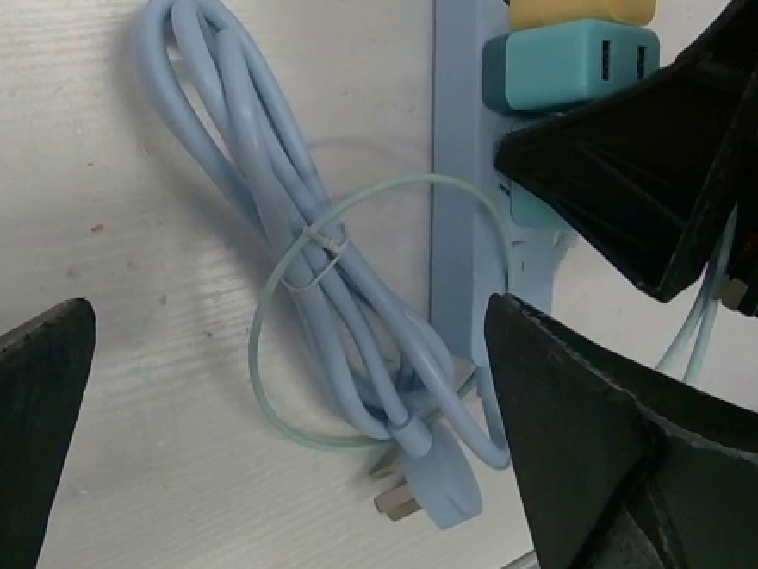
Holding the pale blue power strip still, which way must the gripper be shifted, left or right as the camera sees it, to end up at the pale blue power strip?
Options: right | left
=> right
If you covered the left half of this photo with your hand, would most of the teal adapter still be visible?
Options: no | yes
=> yes
